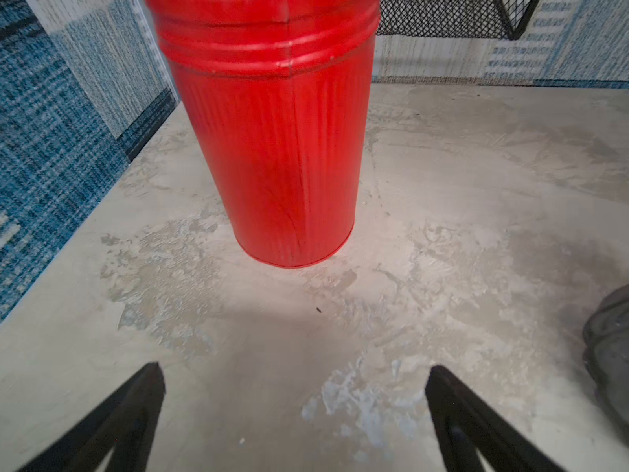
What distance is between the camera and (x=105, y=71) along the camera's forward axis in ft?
0.98

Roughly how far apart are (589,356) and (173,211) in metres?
0.30

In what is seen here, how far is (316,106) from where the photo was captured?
11.3 centimetres

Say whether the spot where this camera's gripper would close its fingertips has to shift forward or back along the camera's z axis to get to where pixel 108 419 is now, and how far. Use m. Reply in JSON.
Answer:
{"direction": "back", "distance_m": 0.029}

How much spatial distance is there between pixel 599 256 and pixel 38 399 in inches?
15.01

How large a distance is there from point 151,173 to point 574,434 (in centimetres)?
36.5

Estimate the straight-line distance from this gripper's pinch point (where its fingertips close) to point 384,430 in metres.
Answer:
0.08

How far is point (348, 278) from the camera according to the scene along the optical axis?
194 mm

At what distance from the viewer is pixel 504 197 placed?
0.23 metres

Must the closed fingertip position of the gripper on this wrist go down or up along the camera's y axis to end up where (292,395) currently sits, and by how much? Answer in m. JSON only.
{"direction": "down", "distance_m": 0.038}

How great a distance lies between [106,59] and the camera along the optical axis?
297 mm

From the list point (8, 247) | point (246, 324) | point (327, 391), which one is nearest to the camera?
point (327, 391)

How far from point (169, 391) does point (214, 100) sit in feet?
0.51

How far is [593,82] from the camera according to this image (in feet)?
1.14

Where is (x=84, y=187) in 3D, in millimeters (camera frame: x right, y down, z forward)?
(-264, -52, 289)

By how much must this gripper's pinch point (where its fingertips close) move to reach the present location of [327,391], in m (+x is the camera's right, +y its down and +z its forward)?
(0.011, 0.036, 0.058)

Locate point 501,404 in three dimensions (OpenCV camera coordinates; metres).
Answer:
(0.101, 0.085, 0.149)

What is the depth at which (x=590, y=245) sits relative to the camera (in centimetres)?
20.3

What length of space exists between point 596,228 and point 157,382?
30.0 cm

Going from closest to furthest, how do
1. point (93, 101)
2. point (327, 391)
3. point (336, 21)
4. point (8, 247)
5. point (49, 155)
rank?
point (336, 21) < point (327, 391) < point (8, 247) < point (49, 155) < point (93, 101)

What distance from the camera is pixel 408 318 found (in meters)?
0.18

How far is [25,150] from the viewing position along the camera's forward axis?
22.9 centimetres

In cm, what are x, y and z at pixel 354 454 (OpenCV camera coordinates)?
(2.0, 10.4, 13.8)

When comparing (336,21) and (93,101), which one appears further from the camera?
(93,101)

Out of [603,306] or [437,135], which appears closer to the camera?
[603,306]

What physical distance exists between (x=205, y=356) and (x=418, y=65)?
399mm

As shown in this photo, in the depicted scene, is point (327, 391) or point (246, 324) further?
point (246, 324)
